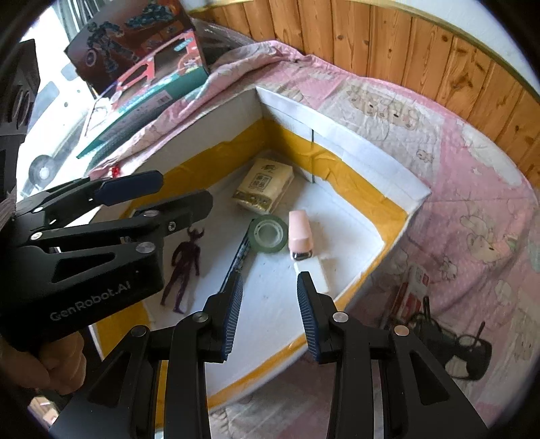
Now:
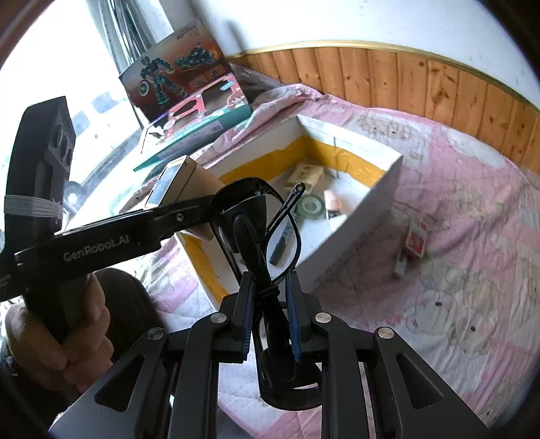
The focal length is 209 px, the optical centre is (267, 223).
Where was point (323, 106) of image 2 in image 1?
[303, 69]
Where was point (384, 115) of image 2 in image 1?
[384, 90]
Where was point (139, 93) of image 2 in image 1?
[86, 63]
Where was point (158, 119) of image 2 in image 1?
[106, 91]
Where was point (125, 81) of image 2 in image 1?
[71, 53]
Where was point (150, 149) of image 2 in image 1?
[94, 130]
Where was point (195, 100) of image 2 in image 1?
[146, 65]
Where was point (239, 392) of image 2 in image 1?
out of view
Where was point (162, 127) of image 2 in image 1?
[109, 100]
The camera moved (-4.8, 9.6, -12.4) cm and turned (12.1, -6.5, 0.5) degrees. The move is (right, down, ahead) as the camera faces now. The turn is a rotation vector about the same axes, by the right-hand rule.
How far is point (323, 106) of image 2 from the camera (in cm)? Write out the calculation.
In image 1: (303, 69)
Lens distortion: too large to triangulate
Depth by eye ≈ 61.5 cm
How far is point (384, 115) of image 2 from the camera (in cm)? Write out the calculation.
In image 1: (384, 90)
Lens distortion: too large to triangulate
Depth by eye ≈ 49.6 cm
